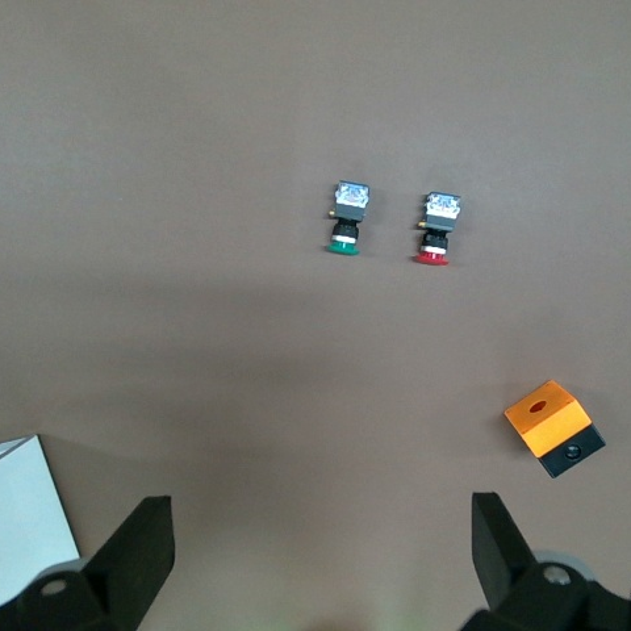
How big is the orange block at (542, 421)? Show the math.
Physical size ≈ 7.1 cm
Edge pixels: (521, 436), (575, 399)
Size in pixels = sqrt((575 - 521)^2 + (436 - 399)^2) = 65 px
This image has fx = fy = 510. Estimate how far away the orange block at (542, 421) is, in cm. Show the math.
Distance = focal length * physical size / size in pixels = 510 * 7.1 / 65 = 55.7 cm
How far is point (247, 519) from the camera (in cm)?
66.5
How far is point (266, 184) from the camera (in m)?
0.584
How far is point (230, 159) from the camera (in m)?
0.579
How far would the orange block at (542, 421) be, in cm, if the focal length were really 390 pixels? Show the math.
Distance = focal length * physical size / size in pixels = 390 * 7.1 / 65 = 42.6 cm
